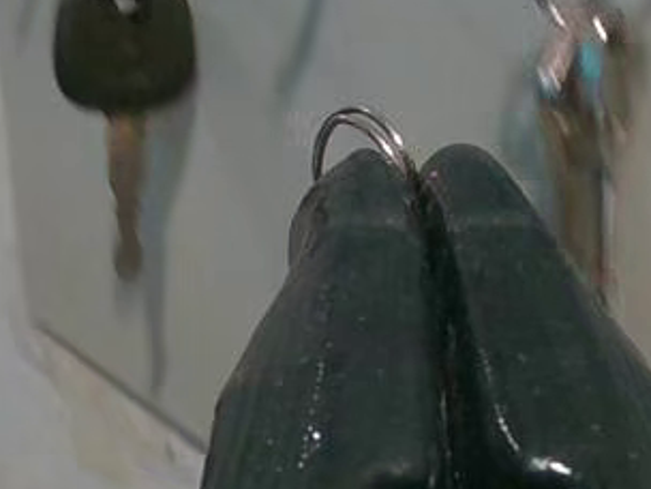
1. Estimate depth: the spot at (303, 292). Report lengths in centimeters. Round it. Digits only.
7
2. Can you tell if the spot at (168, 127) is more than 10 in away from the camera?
No.
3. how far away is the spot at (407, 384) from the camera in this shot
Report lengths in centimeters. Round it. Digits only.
6
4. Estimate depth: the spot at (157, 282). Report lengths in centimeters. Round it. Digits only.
25
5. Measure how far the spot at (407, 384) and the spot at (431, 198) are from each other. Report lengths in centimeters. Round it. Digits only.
3
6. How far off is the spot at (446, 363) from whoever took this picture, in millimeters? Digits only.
68
